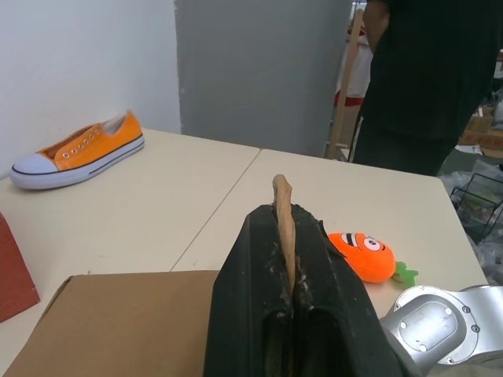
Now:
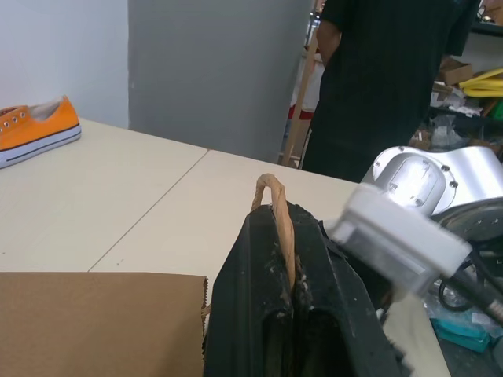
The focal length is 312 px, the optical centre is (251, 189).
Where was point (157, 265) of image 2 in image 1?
hidden
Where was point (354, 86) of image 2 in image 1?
[405, 70]
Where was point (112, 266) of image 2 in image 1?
[189, 266]
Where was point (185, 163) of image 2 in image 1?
[240, 164]
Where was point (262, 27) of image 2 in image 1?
[304, 19]
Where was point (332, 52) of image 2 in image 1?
[380, 34]
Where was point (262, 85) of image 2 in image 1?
[307, 77]
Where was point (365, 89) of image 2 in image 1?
[416, 72]
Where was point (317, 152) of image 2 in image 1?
[367, 140]
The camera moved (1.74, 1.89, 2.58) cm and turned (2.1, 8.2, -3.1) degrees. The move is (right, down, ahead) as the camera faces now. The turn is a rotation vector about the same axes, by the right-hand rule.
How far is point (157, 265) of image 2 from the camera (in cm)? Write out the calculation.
Match in image 1: hidden, so can't triangulate
Depth by eye ≈ 36.0 cm
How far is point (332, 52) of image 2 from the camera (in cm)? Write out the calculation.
Match in image 1: (380, 34)
Lens distortion: small
Corrected for the turn = (380, 34) rotated by (-2.1, -8.2, 3.1) degrees = (336, 60)
Shift in y = 60 - 52 = 8 px, too small to triangulate
Depth by eye ≈ 88.4 cm
